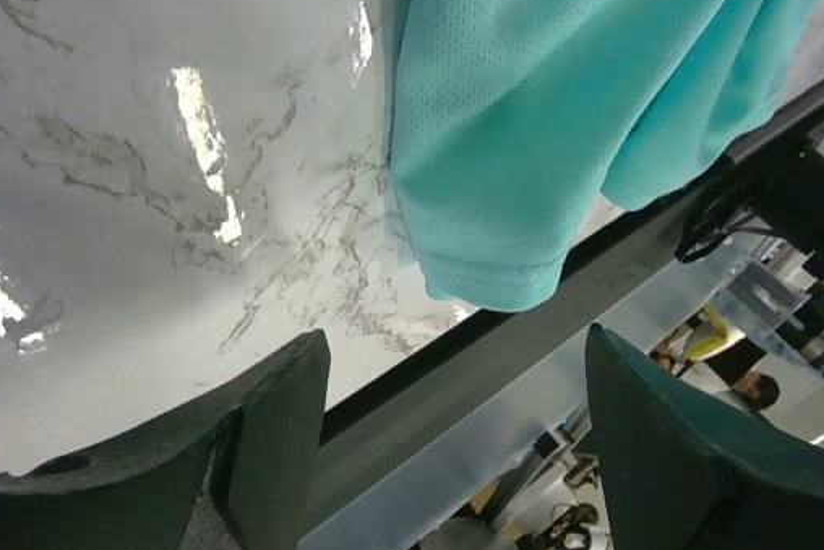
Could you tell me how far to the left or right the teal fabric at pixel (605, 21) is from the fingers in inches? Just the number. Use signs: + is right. 1.3
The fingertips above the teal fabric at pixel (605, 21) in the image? no
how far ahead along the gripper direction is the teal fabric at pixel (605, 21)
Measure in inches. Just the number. 1.7
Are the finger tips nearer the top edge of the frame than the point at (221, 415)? yes
